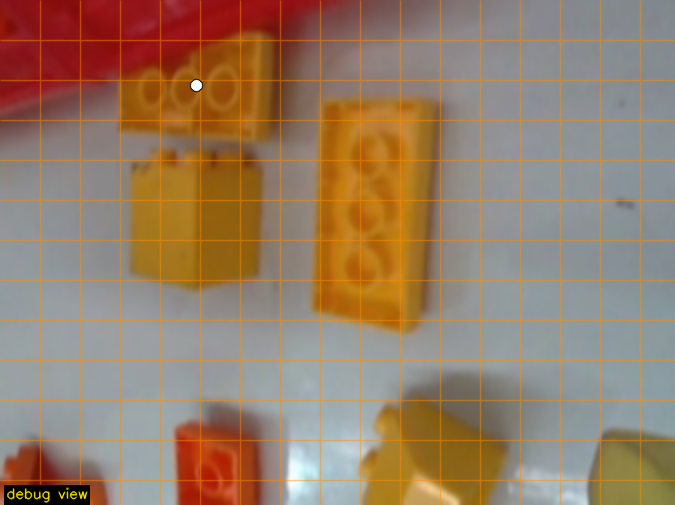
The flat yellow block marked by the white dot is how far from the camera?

Around 20.8 cm.

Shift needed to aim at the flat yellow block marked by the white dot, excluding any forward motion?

About 2.7 cm to the left and 2.2 cm up.

